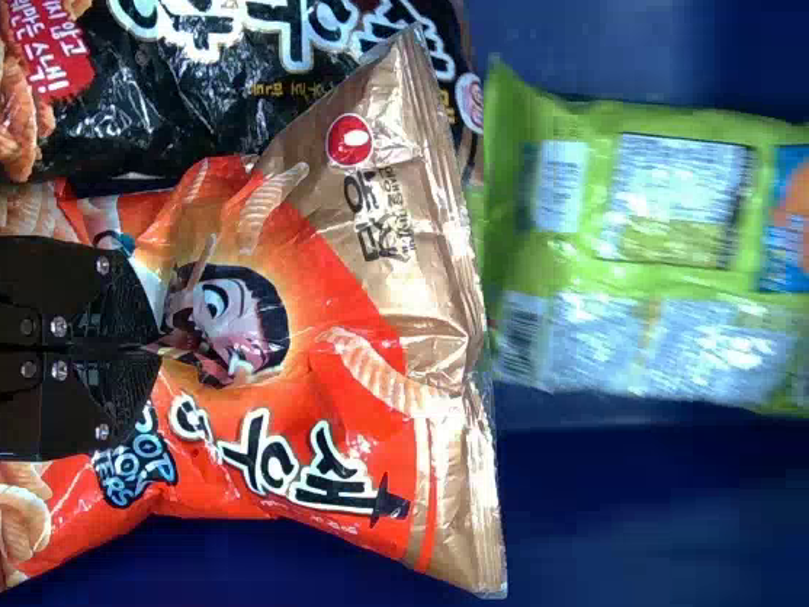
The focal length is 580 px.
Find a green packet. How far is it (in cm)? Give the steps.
Location: (642, 231)
Edge pixels: (630, 394), (658, 106)
Size in pixels = sqrt((658 - 630)^2 + (394 - 106)^2) = 289 px
Real size: about 14.0 cm
Depth = focal length * real size / size in pixels = 580 * 14.0 / 289 = 28.1 cm
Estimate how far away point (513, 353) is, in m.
0.29
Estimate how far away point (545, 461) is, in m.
0.31
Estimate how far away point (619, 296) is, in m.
0.27
